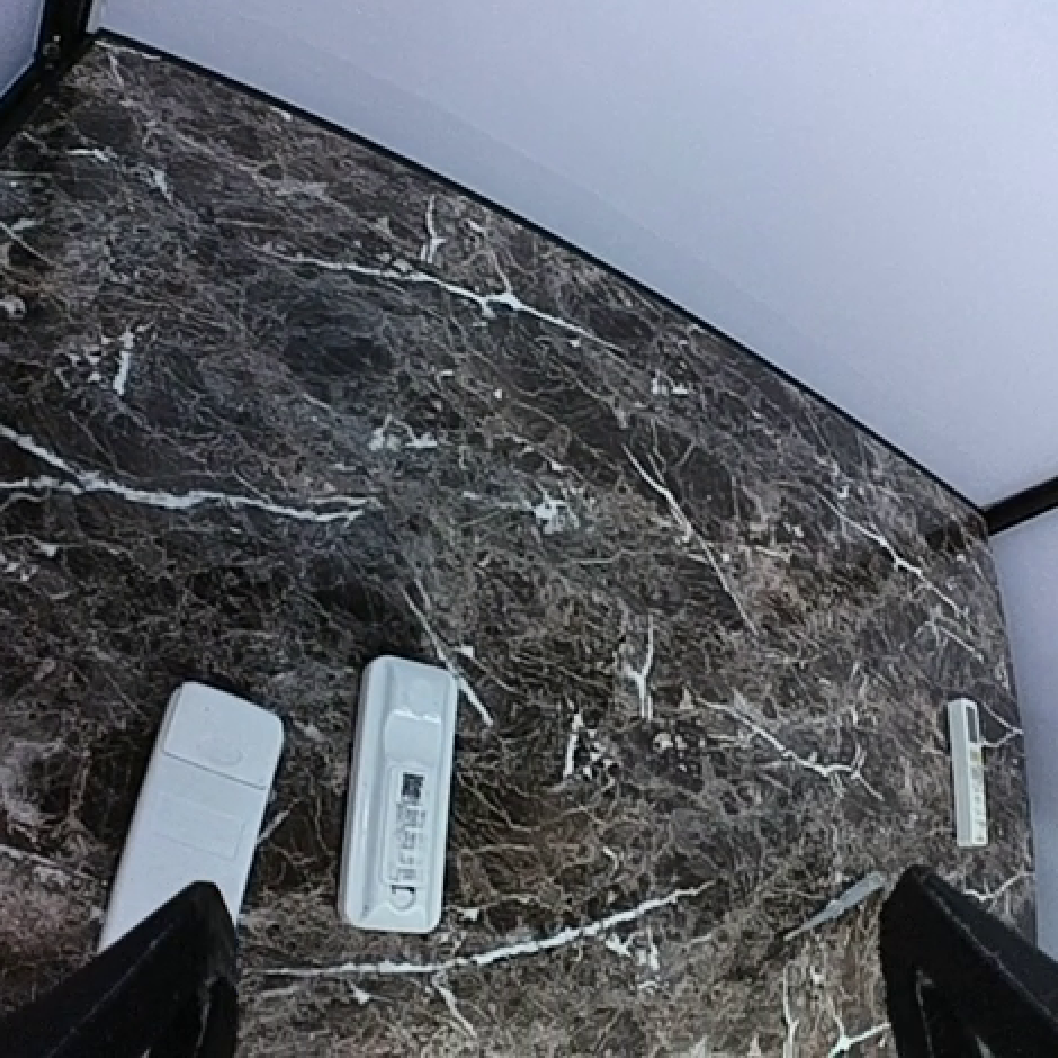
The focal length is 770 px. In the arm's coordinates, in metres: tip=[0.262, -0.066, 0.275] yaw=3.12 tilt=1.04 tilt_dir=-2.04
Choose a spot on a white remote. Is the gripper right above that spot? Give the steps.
White remote: pixel (194, 827)
Where the gripper would land: (193, 879)
Offset right in the image ≈ -0.004 m
Offset up in the image ≈ 0.022 m
Image right, in the arm's axes = (cos(yaw), sin(yaw)) = (cos(3.12), sin(3.12)) = (-1.000, 0.022)
Image up, in the arm's axes = (-sin(yaw), cos(yaw)) = (-0.022, -1.000)
Move = offset right × image right + offset up × image up = -0.004 × (-1.000, 0.022) + 0.022 × (-0.022, -1.000) = (0.004, -0.022) m
Target = tip + move = (0.262, -0.066) + (0.004, -0.022) = (0.266, -0.088) m
Distance to move = √(0.004² + (-0.022)²) = 0.022 m
Lined up (within 0.02 m)? 0.022 ≥ 0.02, so no
